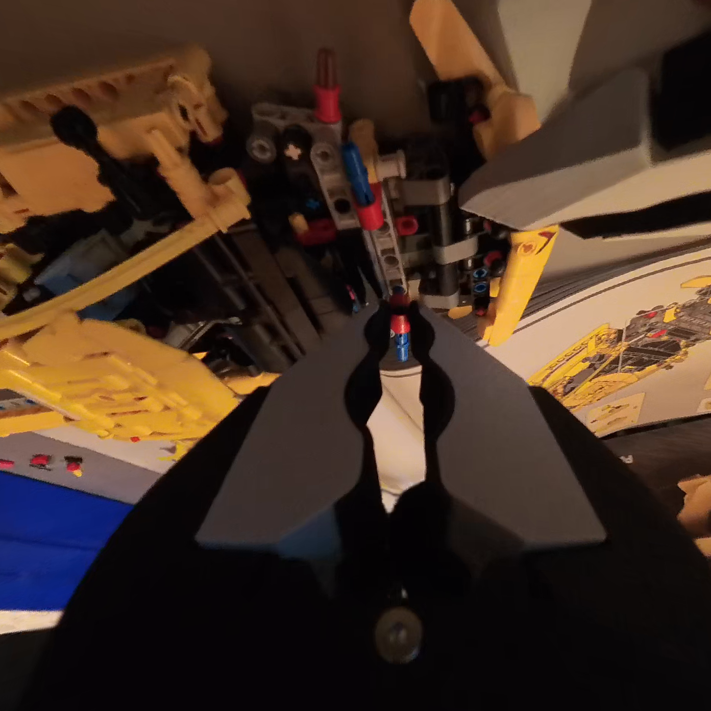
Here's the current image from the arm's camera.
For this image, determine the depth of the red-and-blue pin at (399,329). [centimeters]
14.1

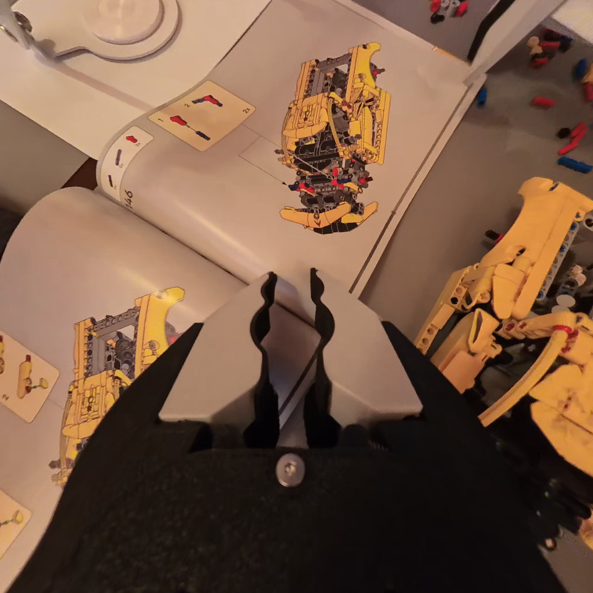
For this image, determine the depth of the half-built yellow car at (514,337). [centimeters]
14.1

